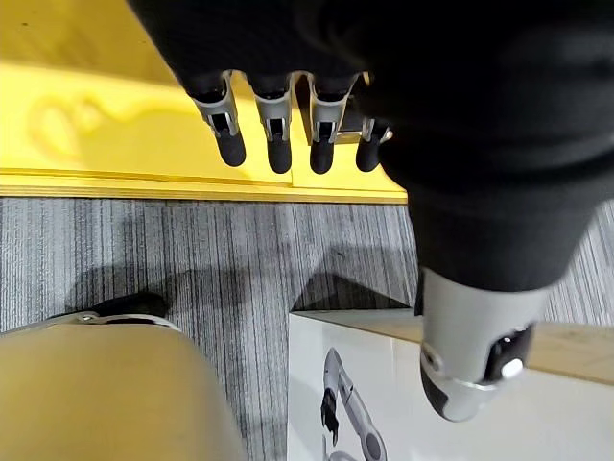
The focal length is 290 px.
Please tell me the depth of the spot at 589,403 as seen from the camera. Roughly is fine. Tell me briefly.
Measured from the camera, the spot at 589,403 is 18cm away.
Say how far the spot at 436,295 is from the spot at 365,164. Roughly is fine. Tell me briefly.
The spot at 365,164 lies at a distance from the spot at 436,295 of about 10cm.
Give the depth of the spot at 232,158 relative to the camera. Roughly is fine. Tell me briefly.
The estimated depth of the spot at 232,158 from the camera is 16cm.
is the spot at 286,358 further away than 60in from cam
no
